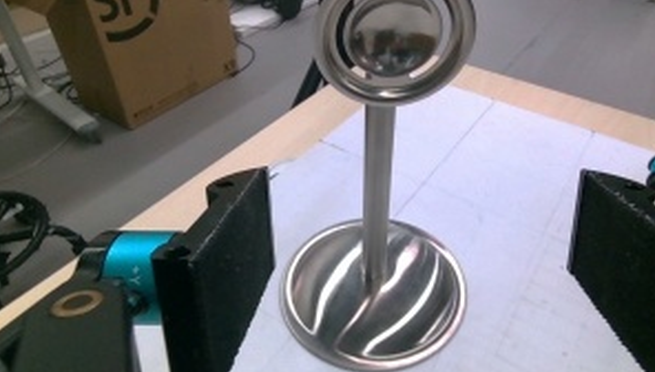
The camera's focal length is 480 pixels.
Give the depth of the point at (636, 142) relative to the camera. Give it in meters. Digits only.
0.541
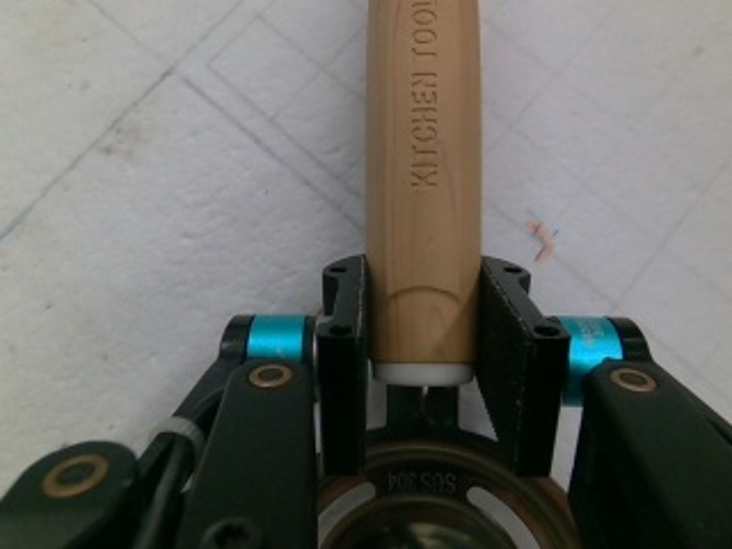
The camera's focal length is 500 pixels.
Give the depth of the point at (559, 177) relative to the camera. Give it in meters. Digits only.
0.122
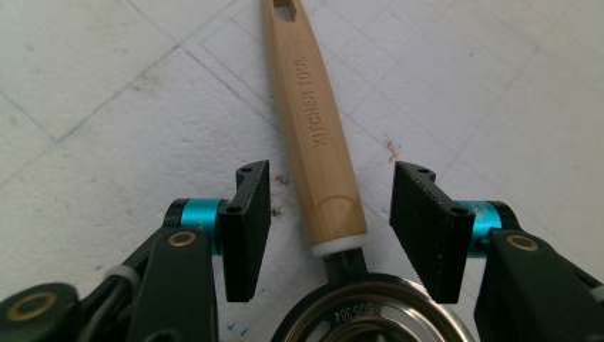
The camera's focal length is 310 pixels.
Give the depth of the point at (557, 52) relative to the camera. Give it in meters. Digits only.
0.156
